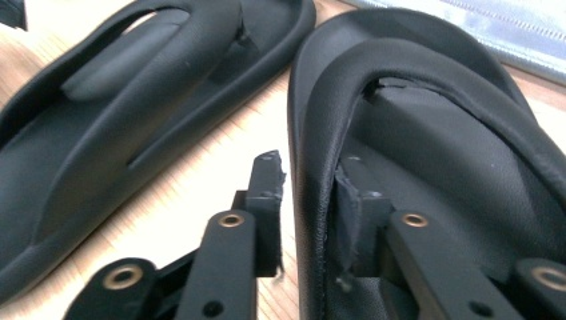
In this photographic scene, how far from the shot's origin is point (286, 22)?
7.46 inches

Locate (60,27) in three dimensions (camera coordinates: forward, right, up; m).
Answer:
(0.276, -0.212, 0.127)

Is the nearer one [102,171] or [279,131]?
[102,171]

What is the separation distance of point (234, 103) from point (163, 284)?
0.128 m

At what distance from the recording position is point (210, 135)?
0.184 meters

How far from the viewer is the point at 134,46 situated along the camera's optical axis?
0.199m

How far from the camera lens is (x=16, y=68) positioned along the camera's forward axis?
26.1 cm

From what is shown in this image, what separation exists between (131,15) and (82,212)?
0.107 metres

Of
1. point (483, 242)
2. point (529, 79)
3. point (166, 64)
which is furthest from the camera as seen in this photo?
point (529, 79)

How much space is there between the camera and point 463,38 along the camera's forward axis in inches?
6.06

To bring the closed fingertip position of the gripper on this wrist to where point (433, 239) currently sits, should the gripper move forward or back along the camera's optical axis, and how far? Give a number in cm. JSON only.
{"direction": "back", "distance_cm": 4.9}

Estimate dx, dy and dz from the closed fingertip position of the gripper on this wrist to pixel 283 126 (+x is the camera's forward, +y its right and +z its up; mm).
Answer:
(64, -8, 27)

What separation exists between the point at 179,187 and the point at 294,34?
0.118 m

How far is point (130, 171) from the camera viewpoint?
15.3 centimetres

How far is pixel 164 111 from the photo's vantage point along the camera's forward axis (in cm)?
14.8

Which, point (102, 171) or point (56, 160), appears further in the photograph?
point (56, 160)

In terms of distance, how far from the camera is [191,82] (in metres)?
0.147

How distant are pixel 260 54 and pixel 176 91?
60 millimetres

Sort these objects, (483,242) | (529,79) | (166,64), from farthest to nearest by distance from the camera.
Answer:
(529,79), (166,64), (483,242)

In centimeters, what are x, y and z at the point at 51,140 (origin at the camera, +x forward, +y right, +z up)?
(17.5, -14.0, 1.2)

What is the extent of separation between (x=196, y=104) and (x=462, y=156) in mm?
135

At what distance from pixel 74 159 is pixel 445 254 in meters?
0.150

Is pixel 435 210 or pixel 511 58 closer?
pixel 435 210

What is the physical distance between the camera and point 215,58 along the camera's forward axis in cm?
14.9

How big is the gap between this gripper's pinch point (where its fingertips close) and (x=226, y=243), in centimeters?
5.5

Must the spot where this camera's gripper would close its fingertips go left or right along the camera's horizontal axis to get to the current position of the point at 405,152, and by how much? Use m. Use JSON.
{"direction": "right", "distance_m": 0.051}

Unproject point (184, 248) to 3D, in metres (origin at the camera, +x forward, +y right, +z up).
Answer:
(0.154, -0.052, -0.047)
